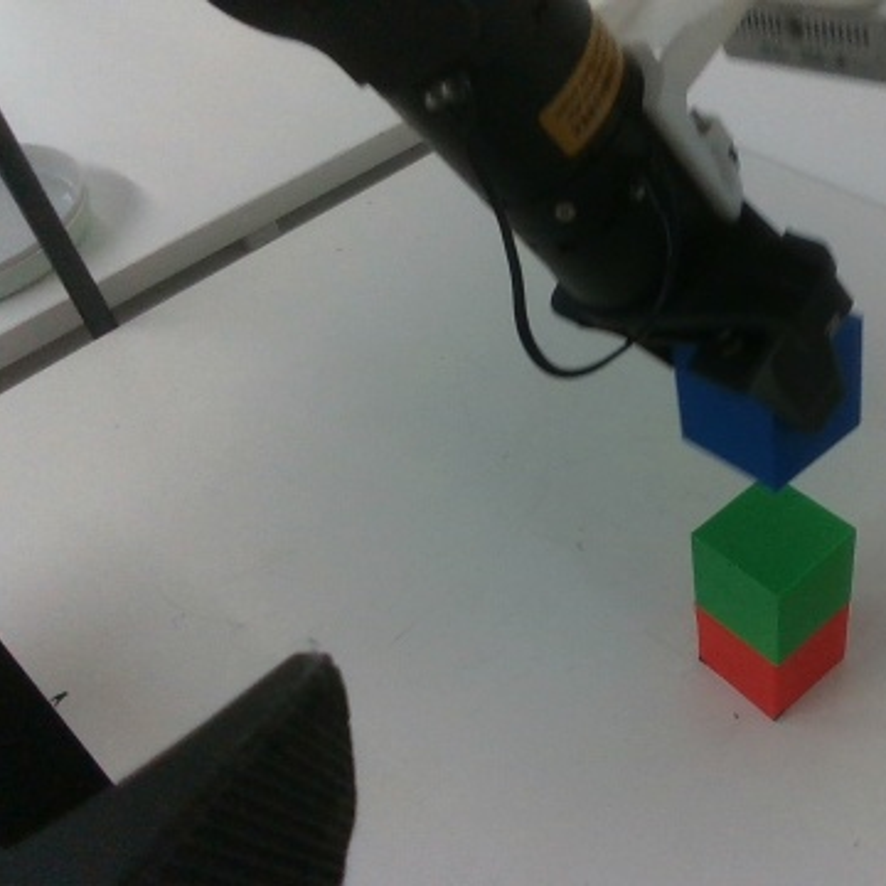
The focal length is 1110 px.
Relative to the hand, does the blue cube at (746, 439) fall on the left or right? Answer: Right, judging by the image.
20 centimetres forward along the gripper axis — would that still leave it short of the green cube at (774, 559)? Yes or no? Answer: Yes.
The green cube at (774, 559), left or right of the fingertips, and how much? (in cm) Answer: 5.3 centimetres right to line up with the green cube at (774, 559).
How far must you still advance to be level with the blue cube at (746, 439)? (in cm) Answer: 27.0 centimetres more.
